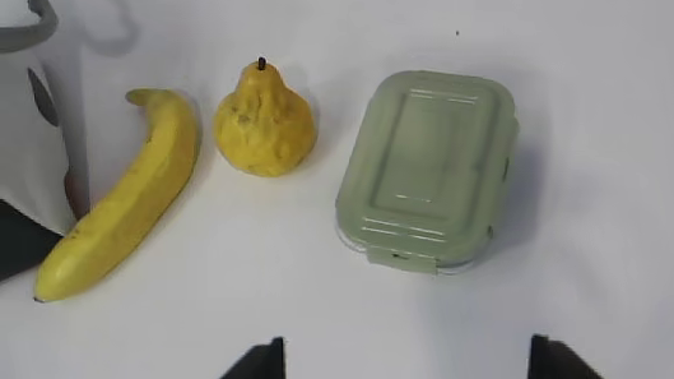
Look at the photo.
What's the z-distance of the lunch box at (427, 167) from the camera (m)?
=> 0.407
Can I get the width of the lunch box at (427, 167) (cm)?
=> 10.7
